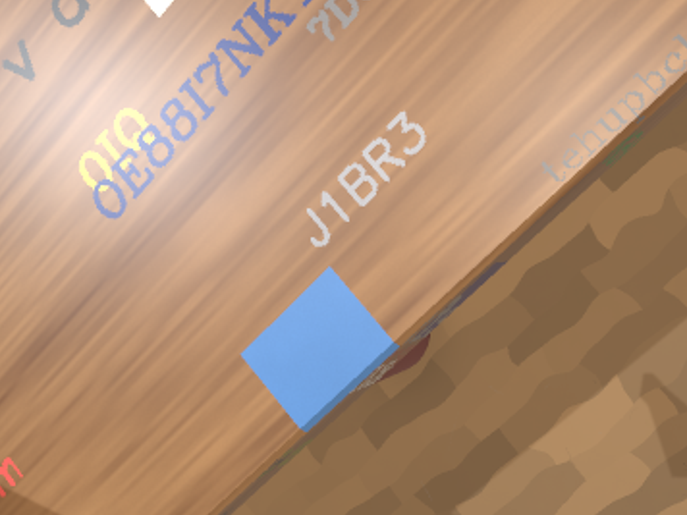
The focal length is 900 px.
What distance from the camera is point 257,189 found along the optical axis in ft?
0.944

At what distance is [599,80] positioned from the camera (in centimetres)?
24.7

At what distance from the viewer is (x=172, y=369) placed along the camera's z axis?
0.988 feet

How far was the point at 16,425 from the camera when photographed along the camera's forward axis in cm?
32.6

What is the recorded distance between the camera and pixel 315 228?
280mm

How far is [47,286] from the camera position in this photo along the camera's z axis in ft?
1.048
